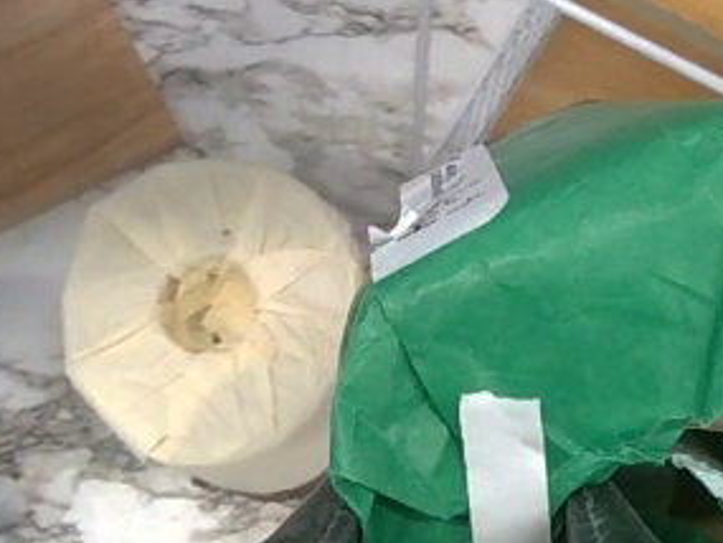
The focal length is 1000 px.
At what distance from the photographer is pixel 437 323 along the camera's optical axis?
11.9 centimetres

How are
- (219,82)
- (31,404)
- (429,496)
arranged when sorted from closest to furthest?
(429,496)
(31,404)
(219,82)

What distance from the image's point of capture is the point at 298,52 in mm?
529

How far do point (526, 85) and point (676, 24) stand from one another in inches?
10.09

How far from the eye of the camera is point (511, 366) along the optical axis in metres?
0.12

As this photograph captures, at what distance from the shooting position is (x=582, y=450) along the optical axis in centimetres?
11.9

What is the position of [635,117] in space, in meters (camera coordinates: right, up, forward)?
(0.039, 0.022, 0.138)

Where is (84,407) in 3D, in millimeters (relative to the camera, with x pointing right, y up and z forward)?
(-125, -63, 479)

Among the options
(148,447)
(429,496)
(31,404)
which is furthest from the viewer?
(31,404)

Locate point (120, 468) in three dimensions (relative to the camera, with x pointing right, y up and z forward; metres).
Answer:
(-0.108, -0.090, 0.470)

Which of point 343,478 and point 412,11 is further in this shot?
point 412,11

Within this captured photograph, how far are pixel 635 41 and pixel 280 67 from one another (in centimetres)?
29.4

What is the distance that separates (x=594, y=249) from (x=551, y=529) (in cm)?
3.4

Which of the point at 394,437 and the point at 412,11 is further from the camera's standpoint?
the point at 412,11

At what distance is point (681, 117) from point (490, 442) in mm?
50

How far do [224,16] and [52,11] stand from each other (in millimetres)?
82

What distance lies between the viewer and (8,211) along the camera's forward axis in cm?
49.8

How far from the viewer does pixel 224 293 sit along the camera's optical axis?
376mm

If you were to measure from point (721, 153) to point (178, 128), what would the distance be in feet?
1.35

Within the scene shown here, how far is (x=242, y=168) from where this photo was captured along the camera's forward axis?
38.8cm

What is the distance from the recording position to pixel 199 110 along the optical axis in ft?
1.71

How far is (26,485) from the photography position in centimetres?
47.0
